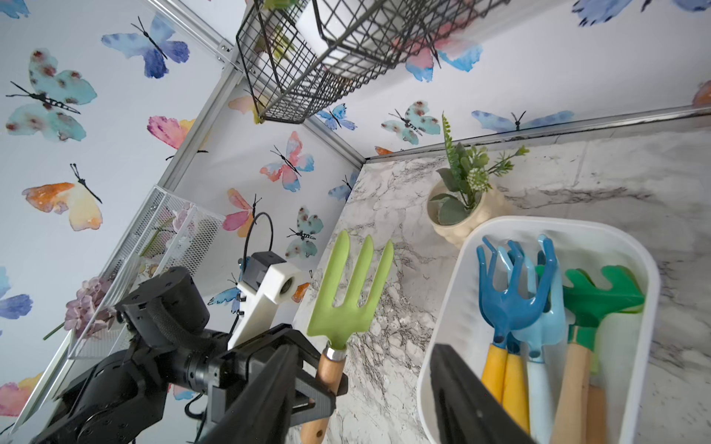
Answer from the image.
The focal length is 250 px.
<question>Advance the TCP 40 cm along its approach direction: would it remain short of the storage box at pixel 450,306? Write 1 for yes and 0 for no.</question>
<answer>0</answer>
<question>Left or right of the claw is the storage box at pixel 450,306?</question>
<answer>right</answer>
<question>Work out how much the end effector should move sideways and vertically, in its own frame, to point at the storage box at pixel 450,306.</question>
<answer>right 11.2 cm / down 13.5 cm</answer>
